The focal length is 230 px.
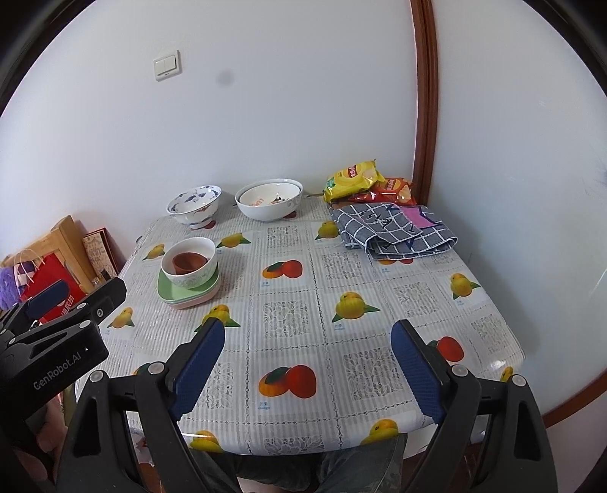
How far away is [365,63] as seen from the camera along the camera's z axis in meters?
0.517

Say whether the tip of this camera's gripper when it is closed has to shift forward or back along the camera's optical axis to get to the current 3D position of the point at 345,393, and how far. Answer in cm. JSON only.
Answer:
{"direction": "forward", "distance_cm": 15.6}

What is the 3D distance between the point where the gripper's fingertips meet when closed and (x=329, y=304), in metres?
0.287

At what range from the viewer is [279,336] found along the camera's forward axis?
36.3cm

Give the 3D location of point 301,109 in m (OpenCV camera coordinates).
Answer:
(-0.022, -0.449, 0.605)

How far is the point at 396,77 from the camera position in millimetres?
548

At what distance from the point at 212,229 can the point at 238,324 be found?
0.349 meters

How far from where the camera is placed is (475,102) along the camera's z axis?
0.396m

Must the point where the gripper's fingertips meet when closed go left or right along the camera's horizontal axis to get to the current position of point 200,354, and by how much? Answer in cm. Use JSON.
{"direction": "left", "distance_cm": 4.7}

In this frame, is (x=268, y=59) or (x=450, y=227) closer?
(x=268, y=59)

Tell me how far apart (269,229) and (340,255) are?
0.665ft

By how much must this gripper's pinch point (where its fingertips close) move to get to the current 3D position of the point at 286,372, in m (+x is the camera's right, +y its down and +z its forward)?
(-0.033, 0.132, 0.186)

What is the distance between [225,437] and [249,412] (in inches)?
2.10

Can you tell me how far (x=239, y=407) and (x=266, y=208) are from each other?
45.6 centimetres

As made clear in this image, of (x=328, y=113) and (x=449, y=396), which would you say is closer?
(x=449, y=396)

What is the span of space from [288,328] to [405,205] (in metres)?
0.454

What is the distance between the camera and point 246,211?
0.596 metres

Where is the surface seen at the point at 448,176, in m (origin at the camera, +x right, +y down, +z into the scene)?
(0.448, -0.262, 0.621)

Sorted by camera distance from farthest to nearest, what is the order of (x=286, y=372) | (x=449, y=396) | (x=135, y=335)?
(x=135, y=335), (x=286, y=372), (x=449, y=396)

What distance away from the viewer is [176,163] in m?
0.641

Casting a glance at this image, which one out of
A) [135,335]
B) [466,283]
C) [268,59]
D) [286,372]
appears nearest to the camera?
[286,372]

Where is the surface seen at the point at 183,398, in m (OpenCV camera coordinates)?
(-0.046, 0.052, 0.066)

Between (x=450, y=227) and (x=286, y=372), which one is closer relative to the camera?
(x=286, y=372)

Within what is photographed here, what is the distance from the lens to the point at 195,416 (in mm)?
253

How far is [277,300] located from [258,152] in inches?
19.22

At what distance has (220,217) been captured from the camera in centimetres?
68.3

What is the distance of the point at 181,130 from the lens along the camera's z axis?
22.77 inches
